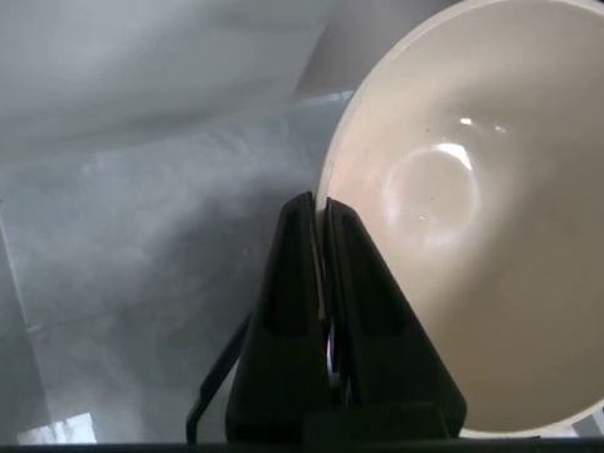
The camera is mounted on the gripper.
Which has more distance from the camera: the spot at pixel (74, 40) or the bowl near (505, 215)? the spot at pixel (74, 40)
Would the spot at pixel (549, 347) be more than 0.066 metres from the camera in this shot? yes
